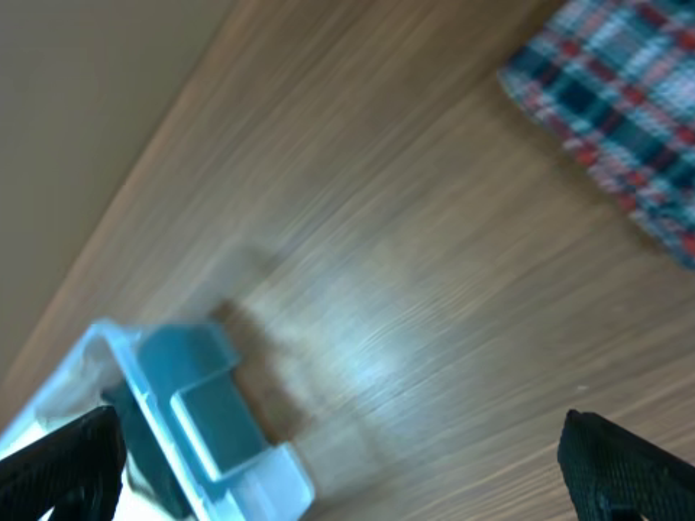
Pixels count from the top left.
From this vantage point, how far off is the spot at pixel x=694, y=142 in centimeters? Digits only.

26.8

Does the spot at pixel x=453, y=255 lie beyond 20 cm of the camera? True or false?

true

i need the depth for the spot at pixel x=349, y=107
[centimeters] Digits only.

42.9

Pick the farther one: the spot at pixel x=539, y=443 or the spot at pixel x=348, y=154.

spot at pixel x=348, y=154

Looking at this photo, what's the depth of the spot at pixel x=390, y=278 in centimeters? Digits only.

42.6

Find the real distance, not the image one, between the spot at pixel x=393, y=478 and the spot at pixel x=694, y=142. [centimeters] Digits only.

36.5

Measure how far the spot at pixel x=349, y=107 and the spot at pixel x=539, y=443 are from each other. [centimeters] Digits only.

32.9

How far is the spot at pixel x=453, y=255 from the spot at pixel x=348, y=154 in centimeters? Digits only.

13.5

